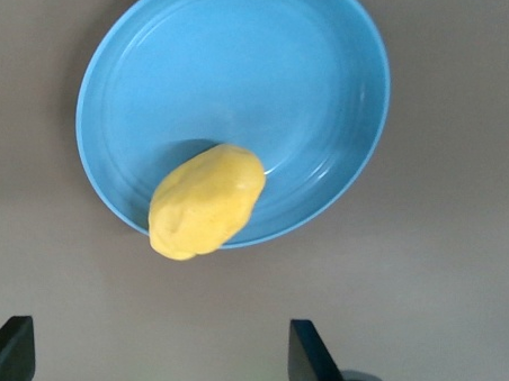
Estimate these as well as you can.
Operator: Where is the blue plate at (252, 54) relative to my fingertips, in my own frame (inches)?
Robot: 1.9 inches to the right; 4.6 inches up; 4.6 inches forward.
